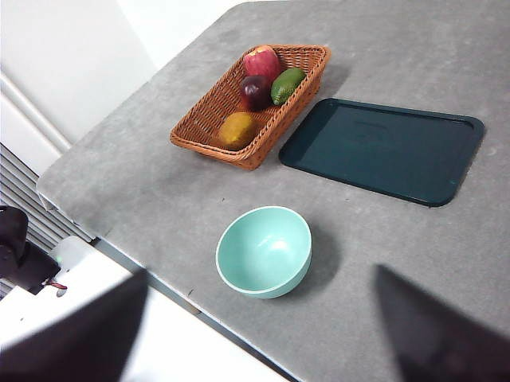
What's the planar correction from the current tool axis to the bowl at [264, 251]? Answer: It's 4 millimetres to the right and 178 millimetres down in the gripper's frame.
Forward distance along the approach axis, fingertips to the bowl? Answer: The bowl: 314 millimetres.
